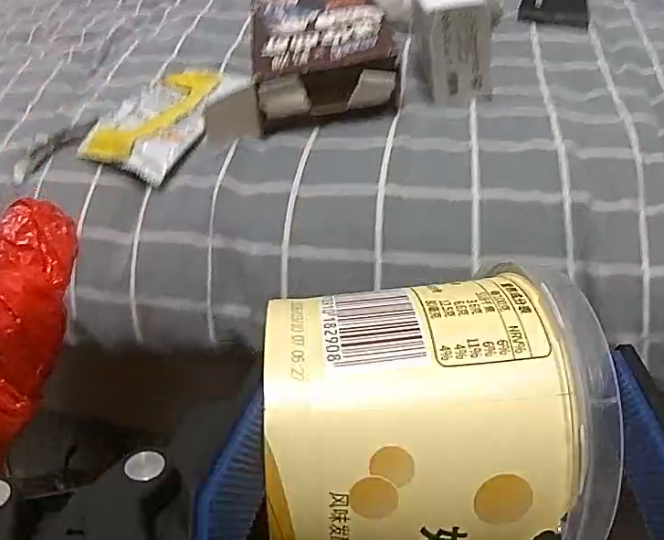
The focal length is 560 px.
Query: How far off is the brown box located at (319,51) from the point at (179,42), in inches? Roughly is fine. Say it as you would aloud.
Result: seven inches
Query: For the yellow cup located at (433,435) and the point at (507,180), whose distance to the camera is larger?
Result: the point at (507,180)
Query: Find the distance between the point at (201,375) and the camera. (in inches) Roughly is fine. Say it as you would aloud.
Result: fifteen inches
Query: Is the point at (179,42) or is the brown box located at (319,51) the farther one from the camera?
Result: the point at (179,42)
